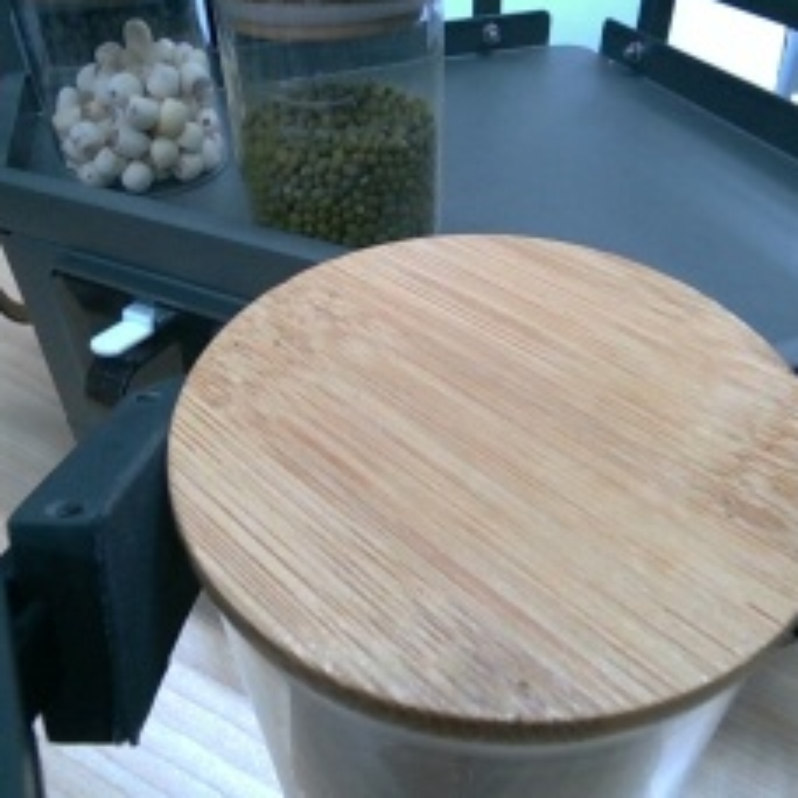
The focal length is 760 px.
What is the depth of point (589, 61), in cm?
39.6
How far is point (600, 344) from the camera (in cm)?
7.2
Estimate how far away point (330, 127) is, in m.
0.21
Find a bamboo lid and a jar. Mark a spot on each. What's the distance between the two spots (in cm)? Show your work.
Bamboo lid: at (505, 477), depth ≈ 6.1 cm
Jar: at (327, 19), depth ≈ 18.9 cm
Difference in the image plane ≈ 10.1 cm
Depth difference = 18.9 − 6.1 = 12.8 cm
Total distance = √(difference in the image plane² + depth difference²) = √(10.1² + 12.8²) = 16.3 cm
